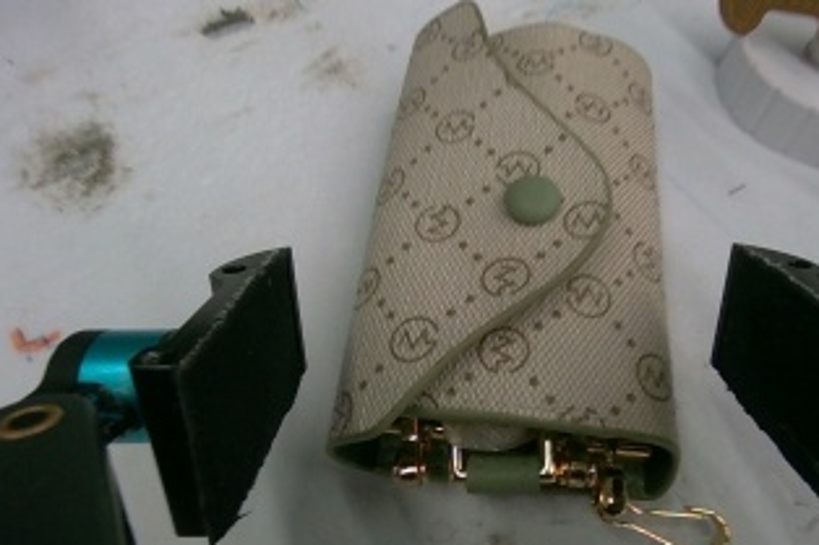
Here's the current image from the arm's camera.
Prompt: Tell me how far into the scene the green snap button @ <530, 199> sits, measured from the camera. Report lengths in cm. Reply in plain English.
Response: It's about 10.1 cm away.

Prompt: What's the actual width across the green snap button @ <530, 199>? Report lengths in cm. Reply in plain English.
Response: Something like 1.0 cm.

Prompt: Distance of the beige patterned key pouch @ <504, 395> from the lens? Report lengths in cm. Reply in plain English.
Response: It's 9.1 cm away.

